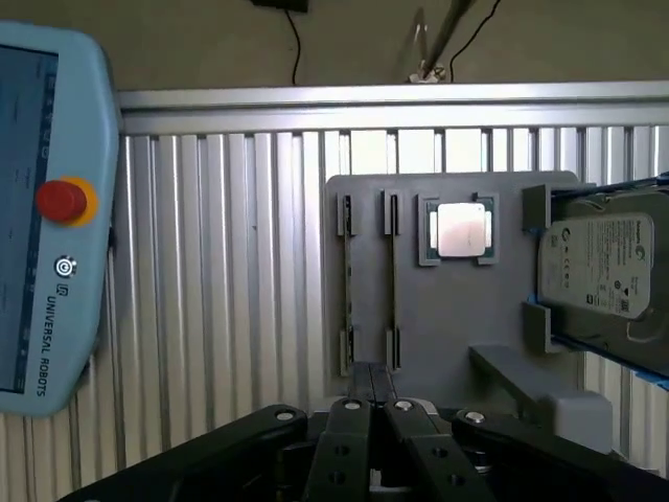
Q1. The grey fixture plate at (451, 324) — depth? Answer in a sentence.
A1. It's roughly 341 mm from the lens.

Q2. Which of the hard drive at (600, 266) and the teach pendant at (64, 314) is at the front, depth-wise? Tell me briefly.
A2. Should be the hard drive.

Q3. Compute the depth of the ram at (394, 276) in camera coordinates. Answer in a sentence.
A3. The camera is 334 mm from the ram at (394, 276).

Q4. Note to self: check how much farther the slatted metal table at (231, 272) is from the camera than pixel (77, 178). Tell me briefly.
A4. About 49 mm.

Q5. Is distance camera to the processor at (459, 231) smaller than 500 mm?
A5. yes

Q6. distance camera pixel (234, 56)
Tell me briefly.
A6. Roughly 1189 mm.

